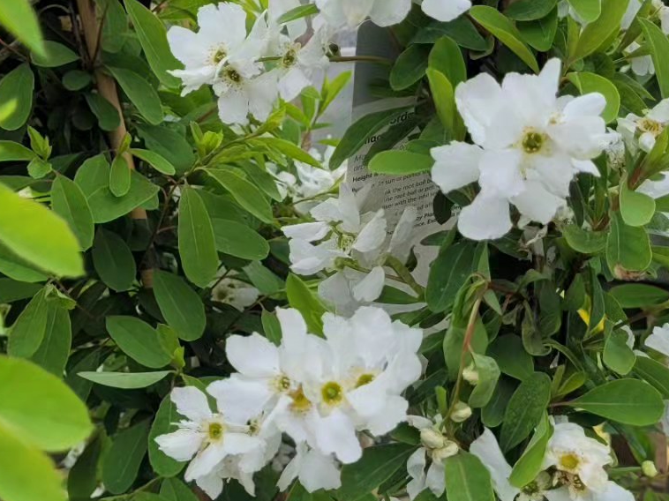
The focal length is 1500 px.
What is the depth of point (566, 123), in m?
0.66
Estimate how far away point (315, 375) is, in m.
0.70
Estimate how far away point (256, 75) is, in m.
0.81
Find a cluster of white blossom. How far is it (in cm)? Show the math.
Position in the image: (296, 400)
Edge pixels: (172, 457), (420, 342)
Size in pixels = √((420 − 172)² + (457 − 342)²) = 273 px
True size ≈ 12.8 cm
Depth = focal length × true size / size in pixels = 1500 × 12.8 / 273 = 70.3 cm
